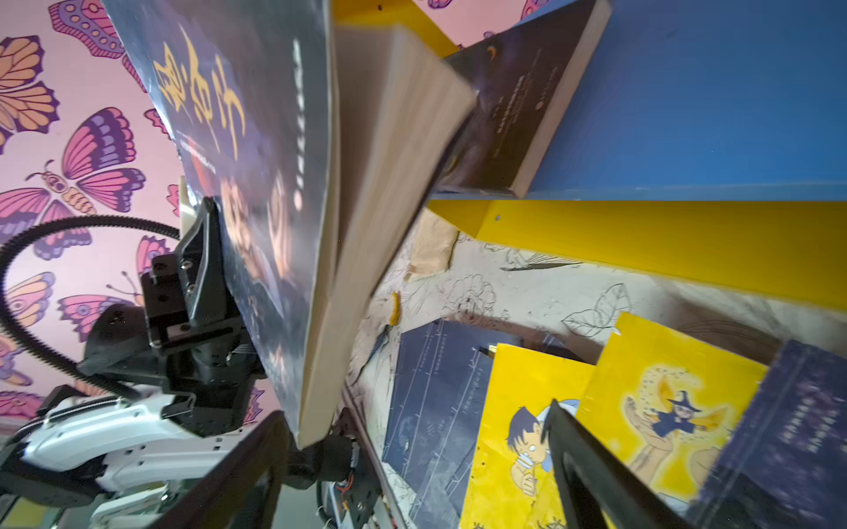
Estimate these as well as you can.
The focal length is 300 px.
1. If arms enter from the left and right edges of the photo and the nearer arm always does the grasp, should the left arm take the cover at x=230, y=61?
Yes.
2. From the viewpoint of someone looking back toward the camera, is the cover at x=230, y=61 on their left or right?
Right.
